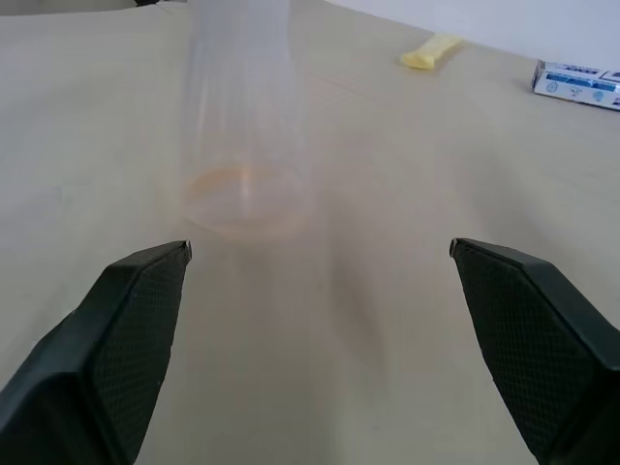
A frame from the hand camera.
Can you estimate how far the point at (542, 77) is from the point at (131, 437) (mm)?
604 mm

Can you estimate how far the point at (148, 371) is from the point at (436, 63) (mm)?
614 mm

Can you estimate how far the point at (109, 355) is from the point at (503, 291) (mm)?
74 mm

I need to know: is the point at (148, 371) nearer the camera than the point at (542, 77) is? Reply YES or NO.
YES

